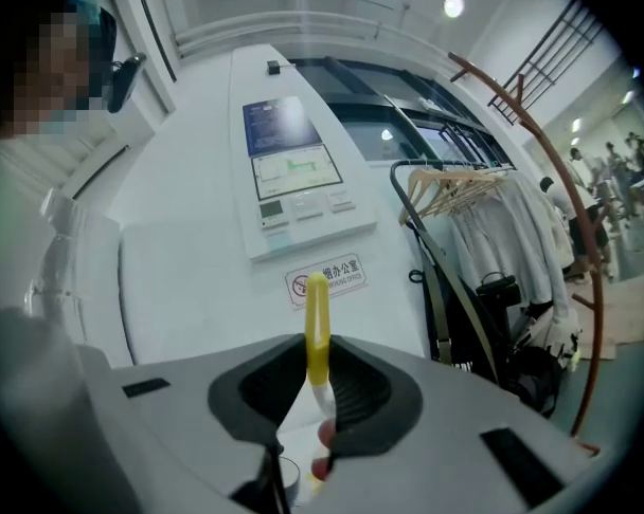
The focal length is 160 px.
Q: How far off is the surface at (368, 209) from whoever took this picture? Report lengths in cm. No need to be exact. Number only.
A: 52
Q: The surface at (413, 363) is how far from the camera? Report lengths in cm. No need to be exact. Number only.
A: 7
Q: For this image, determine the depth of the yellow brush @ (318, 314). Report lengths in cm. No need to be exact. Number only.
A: 10
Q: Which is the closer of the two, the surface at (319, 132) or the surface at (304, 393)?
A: surface at (304, 393)
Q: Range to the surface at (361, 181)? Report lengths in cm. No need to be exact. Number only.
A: 55
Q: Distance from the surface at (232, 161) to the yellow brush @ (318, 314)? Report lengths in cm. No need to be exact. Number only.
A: 69
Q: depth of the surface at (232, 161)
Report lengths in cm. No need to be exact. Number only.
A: 52
